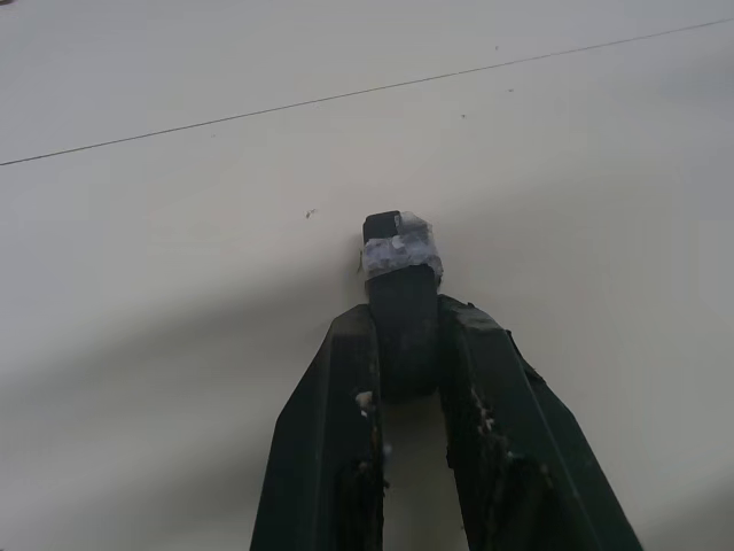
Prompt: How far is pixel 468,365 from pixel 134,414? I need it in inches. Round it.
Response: 3 in

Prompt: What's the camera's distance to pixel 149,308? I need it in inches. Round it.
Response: 4 in

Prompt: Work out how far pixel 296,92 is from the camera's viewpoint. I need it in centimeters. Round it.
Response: 14 cm

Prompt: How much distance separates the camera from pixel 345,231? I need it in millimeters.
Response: 116 mm

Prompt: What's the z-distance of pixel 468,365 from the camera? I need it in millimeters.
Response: 72 mm

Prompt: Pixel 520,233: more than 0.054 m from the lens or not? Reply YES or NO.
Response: YES

